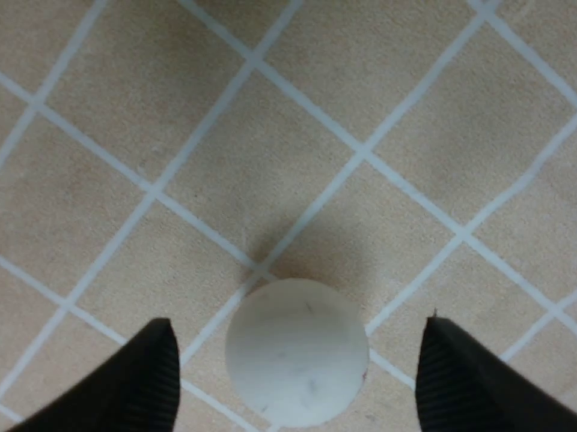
depth reading for the spot at (346, 215) - 15.9cm
sensor-to-spot at (306, 174) distance - 15.6cm
d(the spot at (501, 142), the spot at (216, 183)) - 8.1cm
direct distance the spot at (306, 174)–the spot at (244, 305) - 4.1cm
lens-to-spot at (244, 305) distance - 14.7cm
estimated depth of the spot at (516, 354) - 17.3cm
the spot at (501, 142) distance from viewpoint - 15.2cm
